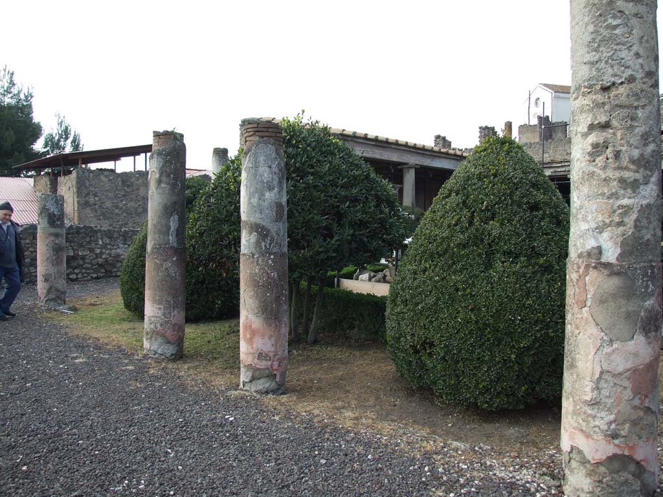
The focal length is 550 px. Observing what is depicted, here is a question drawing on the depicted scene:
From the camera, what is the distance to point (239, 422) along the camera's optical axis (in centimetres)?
442

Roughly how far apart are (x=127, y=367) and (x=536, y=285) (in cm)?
446

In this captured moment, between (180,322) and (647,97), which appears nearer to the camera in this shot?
(647,97)

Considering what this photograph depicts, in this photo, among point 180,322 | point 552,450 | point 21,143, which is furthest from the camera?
point 21,143

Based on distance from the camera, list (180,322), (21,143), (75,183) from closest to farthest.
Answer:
(180,322) < (75,183) < (21,143)

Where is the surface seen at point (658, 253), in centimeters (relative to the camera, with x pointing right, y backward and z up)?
(180, -301, -3)

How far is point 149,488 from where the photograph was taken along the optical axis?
3.38 meters

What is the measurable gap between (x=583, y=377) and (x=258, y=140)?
3.56 meters

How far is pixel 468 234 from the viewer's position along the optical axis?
462 cm

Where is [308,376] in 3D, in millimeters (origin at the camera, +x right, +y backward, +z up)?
(-251, -5973, -1403)

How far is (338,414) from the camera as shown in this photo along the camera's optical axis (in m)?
4.69

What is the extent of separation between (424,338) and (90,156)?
66.4 feet

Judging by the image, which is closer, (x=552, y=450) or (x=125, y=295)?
(x=552, y=450)

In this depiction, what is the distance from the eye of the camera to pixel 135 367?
20.3 ft

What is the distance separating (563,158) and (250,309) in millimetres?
8530

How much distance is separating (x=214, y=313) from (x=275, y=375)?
13.9 ft

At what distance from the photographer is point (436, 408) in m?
4.89

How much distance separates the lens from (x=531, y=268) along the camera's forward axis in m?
4.35

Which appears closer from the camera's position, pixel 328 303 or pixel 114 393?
pixel 114 393

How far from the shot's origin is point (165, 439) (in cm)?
410

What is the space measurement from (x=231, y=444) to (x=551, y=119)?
29.2 metres

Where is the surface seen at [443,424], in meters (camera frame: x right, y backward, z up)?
(0.93, -4.54, -1.46)

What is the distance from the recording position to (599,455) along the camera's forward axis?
3.05m
